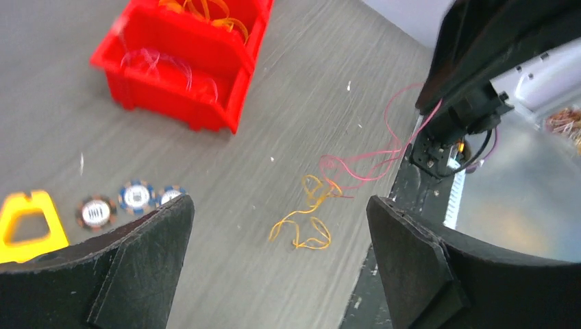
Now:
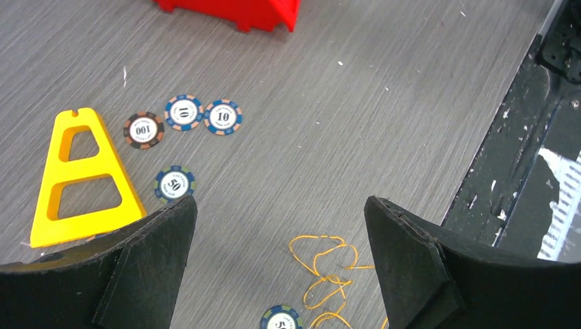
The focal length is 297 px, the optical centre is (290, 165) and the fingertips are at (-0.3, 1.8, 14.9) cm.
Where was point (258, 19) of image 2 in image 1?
[207, 121]
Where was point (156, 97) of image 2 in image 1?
[111, 182]
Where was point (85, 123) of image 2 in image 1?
[38, 206]
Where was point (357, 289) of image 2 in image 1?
out of view
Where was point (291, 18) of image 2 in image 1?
[234, 122]
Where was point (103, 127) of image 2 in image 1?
[56, 209]
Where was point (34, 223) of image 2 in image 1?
out of view
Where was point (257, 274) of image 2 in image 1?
out of view
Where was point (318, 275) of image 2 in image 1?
out of view
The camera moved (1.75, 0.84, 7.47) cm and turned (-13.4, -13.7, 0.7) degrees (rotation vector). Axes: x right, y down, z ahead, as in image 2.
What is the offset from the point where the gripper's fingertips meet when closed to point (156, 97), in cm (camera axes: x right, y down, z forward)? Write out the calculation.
Match in image 1: (111, 182)
Lens distortion: small
With the camera's turn undone = (111, 182) rotated by (13.4, 13.7, -0.7) degrees = (195, 115)
Parallax in x = 195 - 156 = 39 px
Pixels from centre = 195 - 290 = -95 px
Depth = (focal length × move right - pixels from centre × move ahead) / parallax = (297 × 1.75 - (-95) × 7.47) / 39 = (519.75 - (-709.65)) / 39 = 1229.4 / 39 = 31.5 cm
Right of the camera = (x - centre x) × depth / focal length = (156 - 290) × 31.5 / 297 = -14.2 cm
Down from the camera = (y - centre y) × depth / focal length = (97 - 165) × 31.5 / 297 = -7.2 cm
From the fingertips = (right, down, depth) - fingertips = (-14.2, -7.2, 31.5) - (-0.3, 1.8, 14.9) = (-13.9, -9.0, 16.6) cm
Between the fingers? no
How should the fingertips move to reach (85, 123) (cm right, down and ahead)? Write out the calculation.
Match in image 1: (38, 206)
Lens distortion: small
With the camera's turn undone = (38, 206) rotated by (13.4, 13.7, -0.7) degrees = (142, 137)
Parallax in x = 142 - 85 = 57 px
Pixels from centre = 142 - 290 = -148 px
Depth = (focal length × move right - pixels from centre × move ahead) / parallax = (297 × 1.75 - (-148) × 7.47) / 57 = (519.75 - (-1105.56)) / 57 = 1625.31 / 57 = 28.5 cm
Right of the camera ≈ -19.8 cm
Down from the camera ≈ -4.1 cm
From the fingertips = (right, down, depth) - fingertips = (-19.8, -4.1, 28.5) - (-0.3, 1.8, 14.9) = (-19.5, -5.9, 13.6) cm
Between the fingers? no
